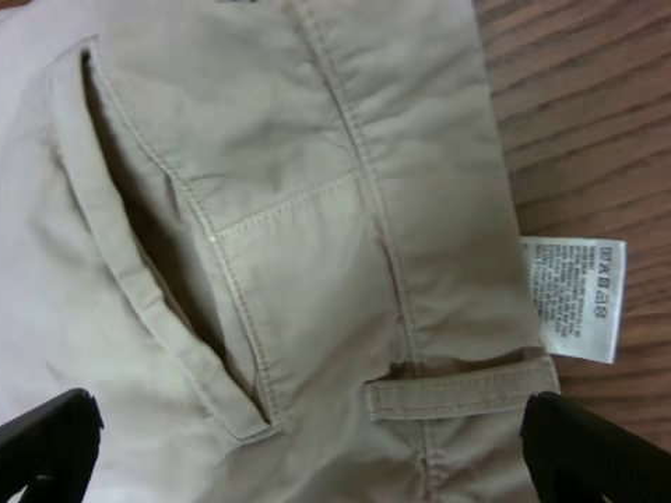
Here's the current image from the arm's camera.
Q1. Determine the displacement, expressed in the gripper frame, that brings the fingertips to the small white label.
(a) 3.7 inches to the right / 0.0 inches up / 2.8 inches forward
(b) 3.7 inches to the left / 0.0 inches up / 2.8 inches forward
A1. a

